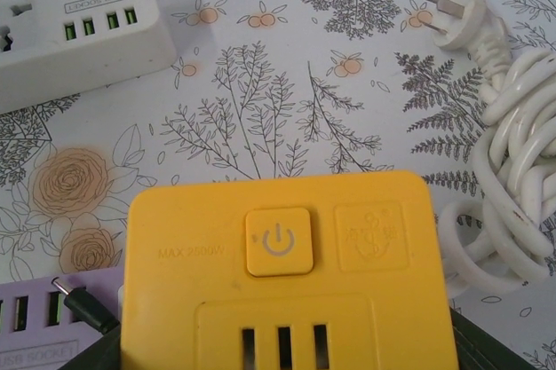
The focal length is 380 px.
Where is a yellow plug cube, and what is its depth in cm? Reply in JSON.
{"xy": [285, 309], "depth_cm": 6.7}
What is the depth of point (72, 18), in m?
0.195
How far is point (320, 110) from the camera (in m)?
0.209
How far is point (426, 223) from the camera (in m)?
0.072
